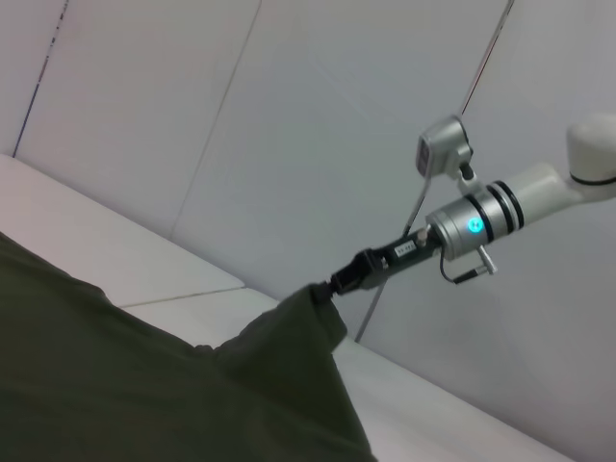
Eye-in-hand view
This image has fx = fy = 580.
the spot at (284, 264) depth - 947 mm.
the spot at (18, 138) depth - 1123 mm.
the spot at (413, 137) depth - 867 mm.
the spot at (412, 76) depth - 866 mm.
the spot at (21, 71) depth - 1071 mm.
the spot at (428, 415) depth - 726 mm.
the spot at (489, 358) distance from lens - 840 mm.
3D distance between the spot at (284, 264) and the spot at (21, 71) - 601 mm.
